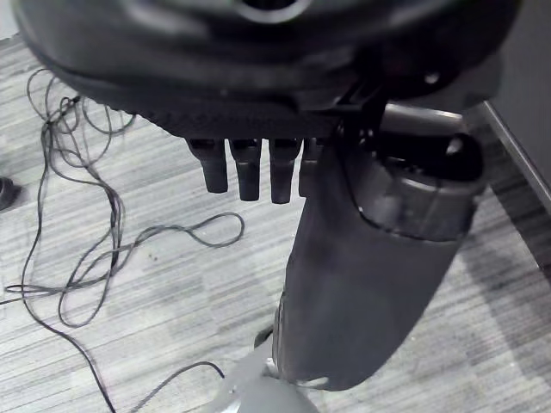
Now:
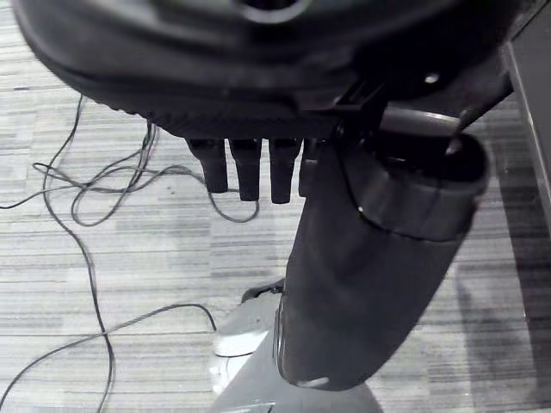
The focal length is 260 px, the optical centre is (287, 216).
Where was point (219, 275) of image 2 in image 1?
[226, 328]
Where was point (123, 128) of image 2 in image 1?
[88, 212]
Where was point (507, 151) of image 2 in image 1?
hidden
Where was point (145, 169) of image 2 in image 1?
[121, 247]
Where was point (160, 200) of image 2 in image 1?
[145, 270]
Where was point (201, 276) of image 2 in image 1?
[208, 336]
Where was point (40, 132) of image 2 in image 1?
[6, 242]
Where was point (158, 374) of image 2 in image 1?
out of view
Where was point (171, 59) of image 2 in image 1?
on the gripper
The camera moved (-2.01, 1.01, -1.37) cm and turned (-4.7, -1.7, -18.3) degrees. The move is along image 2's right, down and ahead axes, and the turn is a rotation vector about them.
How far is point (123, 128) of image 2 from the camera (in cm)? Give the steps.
Match in image 1: (88, 212)
Lens distortion: small
Corrected for the turn = (88, 212) rotated by (4.7, 1.7, 18.3) degrees = (112, 130)
Shift in x = 112 - 123 = -11 px
Pixels from centre = 112 - 287 = -175 px
Depth = (focal length * move right - pixels from centre * move ahead) / shift = (260 * (-2.01) - (-175) * (-1.37)) / (-11) = (-522.6 - 239.75) / (-11) = -762.35 / (-11) = 69.3 cm
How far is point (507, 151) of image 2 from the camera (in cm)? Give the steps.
Match in image 1: hidden, so can't triangulate
Estimated depth ~ 66.9 cm
